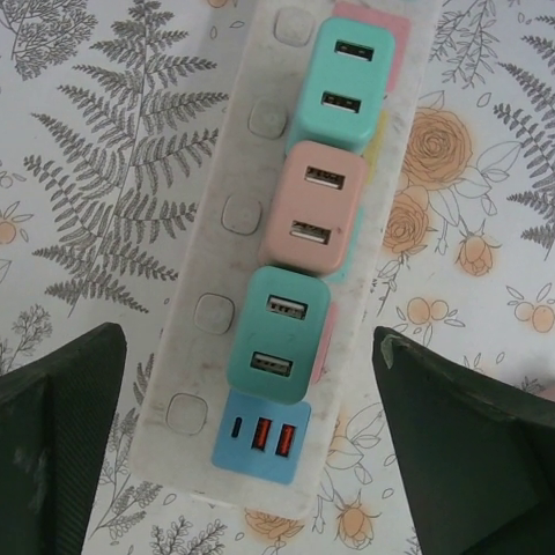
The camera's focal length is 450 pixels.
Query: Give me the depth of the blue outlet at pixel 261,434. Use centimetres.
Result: About 18.2 cm.
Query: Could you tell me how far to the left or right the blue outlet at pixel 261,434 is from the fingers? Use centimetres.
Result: Right by 0.7 cm.
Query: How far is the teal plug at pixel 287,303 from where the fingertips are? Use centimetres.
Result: About 1.8 cm.
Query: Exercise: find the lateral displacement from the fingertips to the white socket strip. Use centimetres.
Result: Left by 3.0 cm.
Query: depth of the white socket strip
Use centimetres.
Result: About 18.1 cm.
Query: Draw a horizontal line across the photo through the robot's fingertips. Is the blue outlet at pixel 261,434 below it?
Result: Yes.
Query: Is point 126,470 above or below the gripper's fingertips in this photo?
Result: Below.
